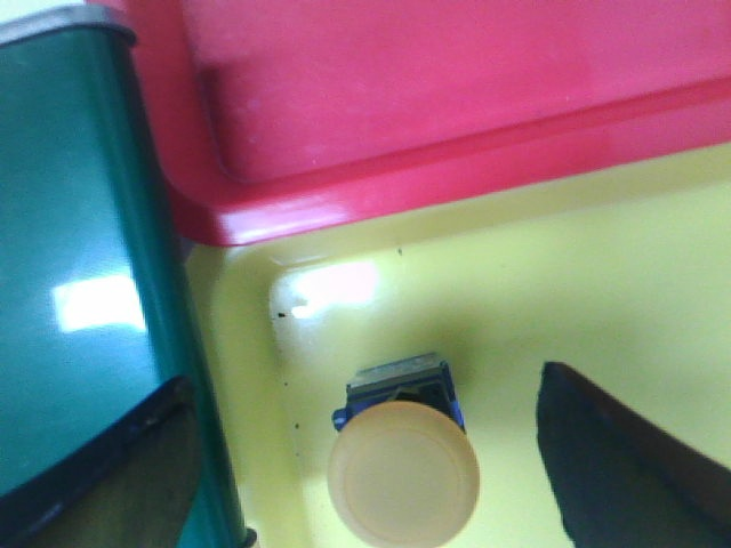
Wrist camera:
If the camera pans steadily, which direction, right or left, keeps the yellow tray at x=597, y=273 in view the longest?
Right
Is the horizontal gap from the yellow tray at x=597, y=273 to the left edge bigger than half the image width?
Yes
